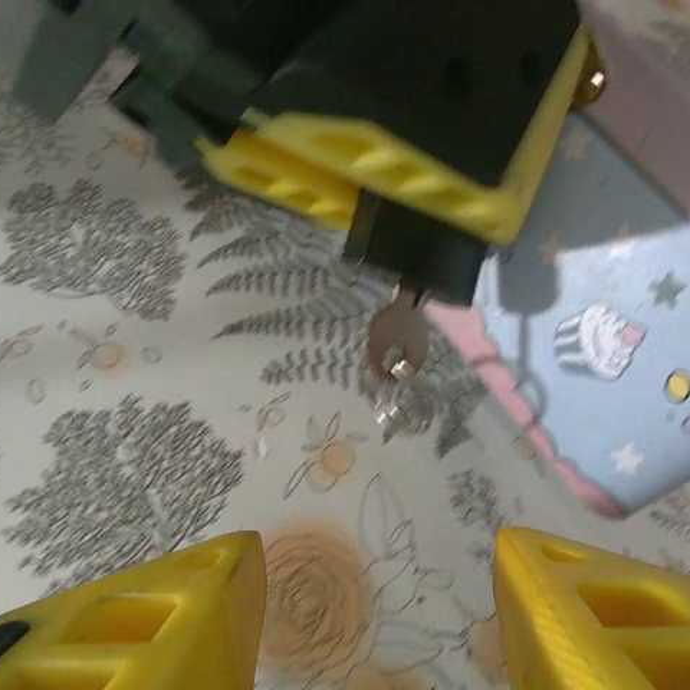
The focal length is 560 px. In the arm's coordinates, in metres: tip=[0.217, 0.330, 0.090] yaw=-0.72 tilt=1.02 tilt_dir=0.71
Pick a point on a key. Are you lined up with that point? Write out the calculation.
Key: pixel (396, 338)
Going straight down, the gripper lands at: (320, 617)
Error right in the image ≈ 0.003 m
Error up in the image ≈ 0.040 m
Image right, in the arm's axes = (cos(yaw), sin(yaw)) = (cos(-0.72), sin(-0.72)) = (0.752, -0.659)
Image up, in the arm's axes = (-sin(yaw), cos(yaw)) = (0.659, 0.752)
Move = error right × image right + error up × image up = 0.003 × (0.752, -0.659) + 0.040 × (0.659, 0.752) = (0.029, 0.028) m
Target = tip + move = (0.217, 0.330) + (0.029, 0.028) = (0.246, 0.358) m
Distance to move = √(0.029² + 0.028²) = 0.040 m
Lined up (within 0.02 m)? 0.040 ≥ 0.02, so no
